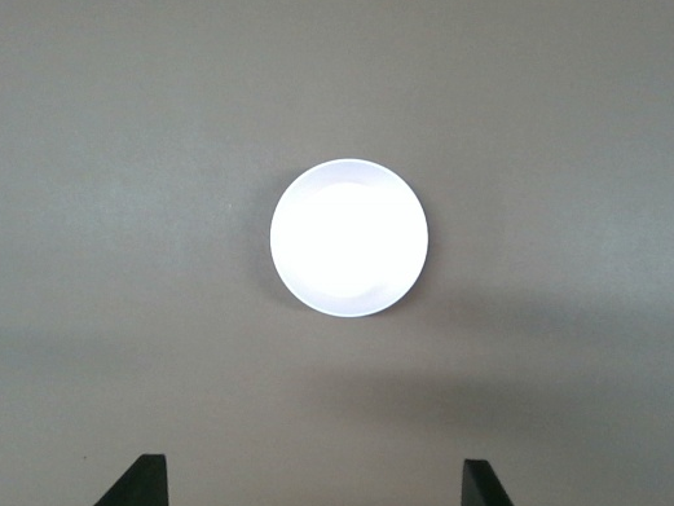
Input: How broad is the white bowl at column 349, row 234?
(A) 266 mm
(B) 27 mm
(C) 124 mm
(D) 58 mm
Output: C
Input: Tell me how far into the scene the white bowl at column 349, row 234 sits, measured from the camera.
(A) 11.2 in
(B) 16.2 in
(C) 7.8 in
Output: B
